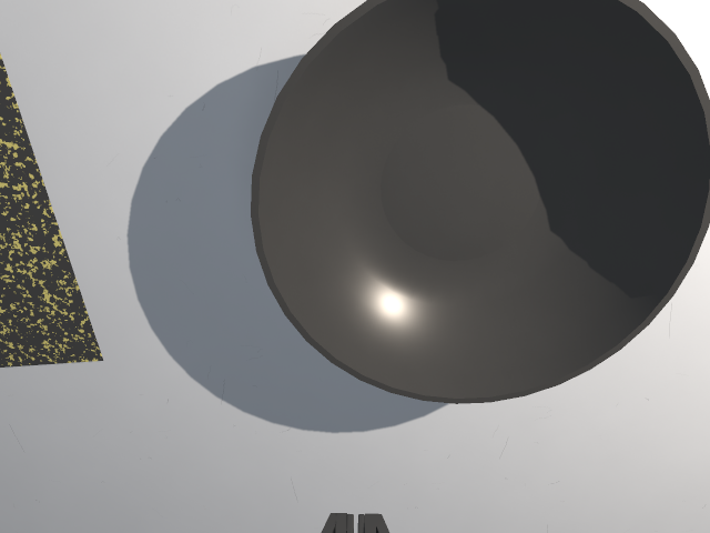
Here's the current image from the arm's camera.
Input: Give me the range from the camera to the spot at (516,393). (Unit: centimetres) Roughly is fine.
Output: 24cm.
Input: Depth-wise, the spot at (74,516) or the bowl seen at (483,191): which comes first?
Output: The bowl seen at (483,191).
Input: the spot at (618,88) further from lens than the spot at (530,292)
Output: No.
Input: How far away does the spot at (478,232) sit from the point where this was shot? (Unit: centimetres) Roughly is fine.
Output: 26cm.
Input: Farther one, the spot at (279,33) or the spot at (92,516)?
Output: The spot at (92,516).
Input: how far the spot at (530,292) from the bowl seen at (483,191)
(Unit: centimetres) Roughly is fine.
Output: 5cm.
